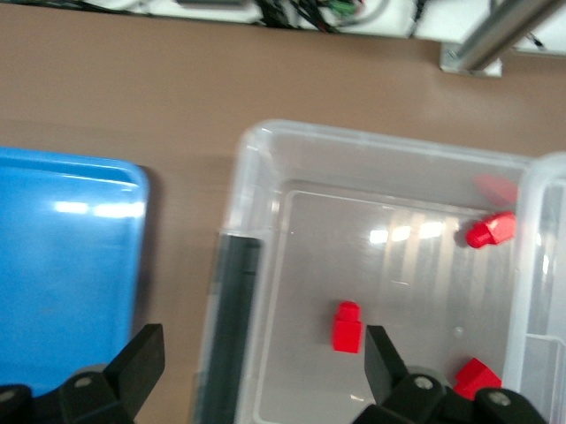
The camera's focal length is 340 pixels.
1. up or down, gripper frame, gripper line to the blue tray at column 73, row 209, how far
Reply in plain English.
Looking through the wrist camera, the vertical separation between the gripper's forward line and the blue tray at column 73, row 209 is 1.8 inches up.
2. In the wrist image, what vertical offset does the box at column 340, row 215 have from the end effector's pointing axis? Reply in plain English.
Seen from the wrist camera, the box at column 340, row 215 sits off the gripper axis vertically, at 1.4 inches up.
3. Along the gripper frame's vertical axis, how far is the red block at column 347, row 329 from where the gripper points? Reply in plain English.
The up/down move of the end effector in its own frame that lines it up with the red block at column 347, row 329 is 3.8 inches down.
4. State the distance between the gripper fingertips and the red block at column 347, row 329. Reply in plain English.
The straight-line distance between the gripper tips and the red block at column 347, row 329 is 10.8 inches.
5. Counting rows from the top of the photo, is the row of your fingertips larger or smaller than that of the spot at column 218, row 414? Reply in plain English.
The row number is smaller for the fingertips.
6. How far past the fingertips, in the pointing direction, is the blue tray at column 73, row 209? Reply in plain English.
In the gripper's forward direction, the gap from the tips to the blue tray at column 73, row 209 measures 11.7 inches.
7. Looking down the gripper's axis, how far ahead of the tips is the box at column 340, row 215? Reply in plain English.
In the gripper's forward direction, the gap from the tips to the box at column 340, row 215 measures 11.5 inches.
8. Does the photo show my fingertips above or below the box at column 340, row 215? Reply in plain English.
In the photo, the fingertips are below the box at column 340, row 215.
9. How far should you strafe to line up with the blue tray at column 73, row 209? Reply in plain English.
The sideways correction needed to align the end effector with the blue tray at column 73, row 209 is 10.8 inches left.
